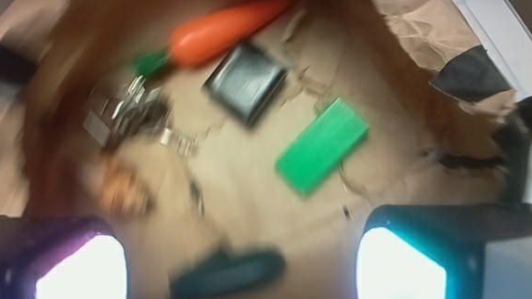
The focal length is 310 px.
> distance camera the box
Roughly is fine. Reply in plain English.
The camera's distance to the box comes out to 216 mm.
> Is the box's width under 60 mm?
yes
